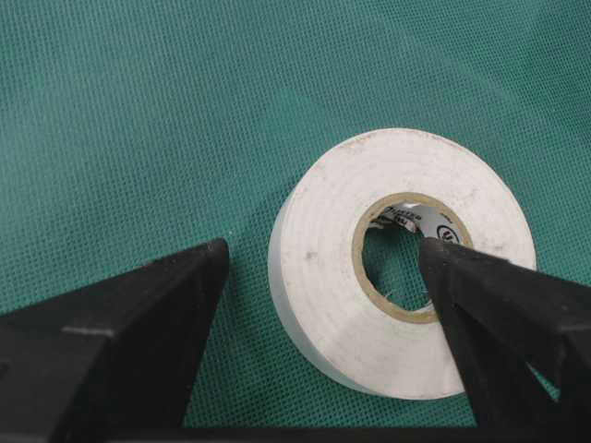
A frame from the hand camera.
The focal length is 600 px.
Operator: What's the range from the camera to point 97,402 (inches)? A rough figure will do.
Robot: about 3 in
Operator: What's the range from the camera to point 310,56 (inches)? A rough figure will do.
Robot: about 8 in
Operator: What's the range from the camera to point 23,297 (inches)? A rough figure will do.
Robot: about 6 in
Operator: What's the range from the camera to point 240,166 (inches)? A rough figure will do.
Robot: about 7 in
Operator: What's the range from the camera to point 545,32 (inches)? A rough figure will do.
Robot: about 9 in
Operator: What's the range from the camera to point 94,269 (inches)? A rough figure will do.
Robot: about 6 in
